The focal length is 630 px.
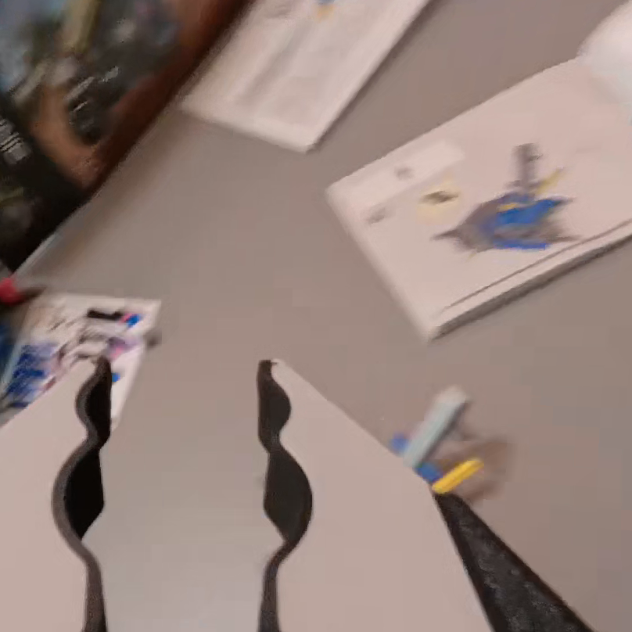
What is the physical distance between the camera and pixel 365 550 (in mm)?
84

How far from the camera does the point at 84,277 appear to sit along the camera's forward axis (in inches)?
14.42

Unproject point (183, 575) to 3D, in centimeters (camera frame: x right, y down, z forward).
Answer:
(-6.0, 11.6, 25.7)

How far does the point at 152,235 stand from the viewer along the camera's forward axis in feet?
1.223

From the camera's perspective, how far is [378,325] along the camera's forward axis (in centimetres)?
31.0

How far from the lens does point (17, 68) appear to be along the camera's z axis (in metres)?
0.331

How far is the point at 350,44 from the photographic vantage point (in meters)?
0.410

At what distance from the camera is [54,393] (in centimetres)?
11.1

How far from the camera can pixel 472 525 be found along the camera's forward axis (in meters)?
0.092

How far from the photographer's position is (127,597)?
10.00 inches
